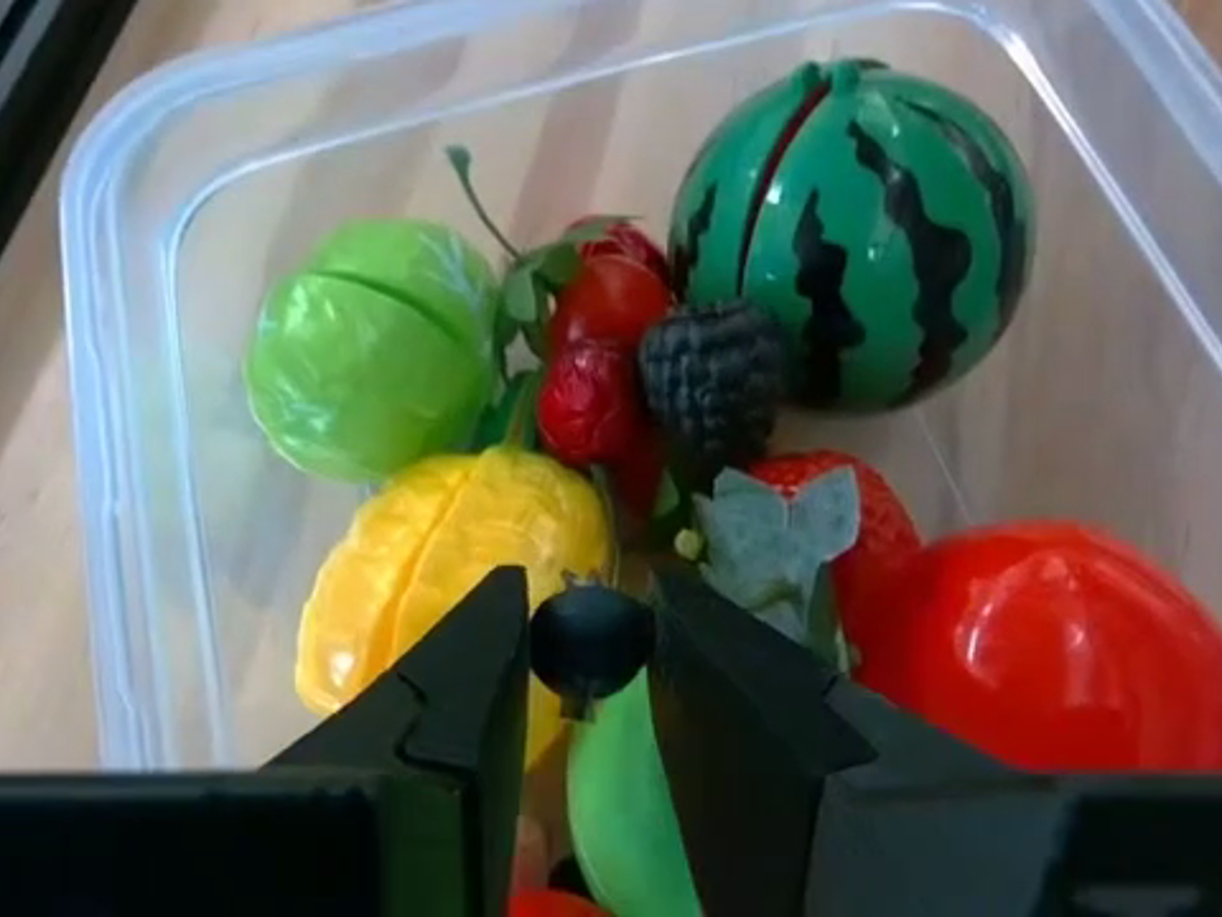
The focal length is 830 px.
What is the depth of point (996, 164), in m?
0.13
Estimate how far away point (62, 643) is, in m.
0.17
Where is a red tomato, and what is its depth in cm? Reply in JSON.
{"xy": [1032, 638], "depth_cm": 11.3}
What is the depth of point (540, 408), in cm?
13.5
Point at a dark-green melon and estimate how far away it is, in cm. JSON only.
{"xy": [856, 194], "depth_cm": 12.4}
